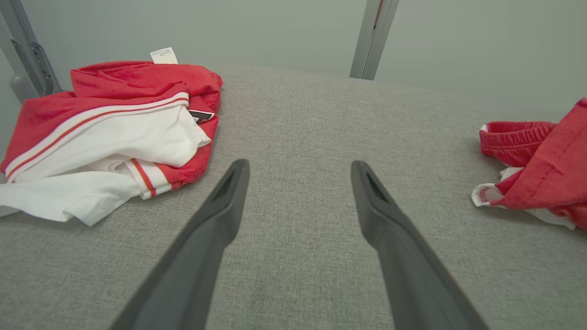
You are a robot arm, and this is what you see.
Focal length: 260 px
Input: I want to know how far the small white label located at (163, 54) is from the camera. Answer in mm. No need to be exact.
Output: ~287mm
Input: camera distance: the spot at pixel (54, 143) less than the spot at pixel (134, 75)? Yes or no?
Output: yes
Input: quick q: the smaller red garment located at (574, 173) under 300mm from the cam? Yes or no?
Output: yes
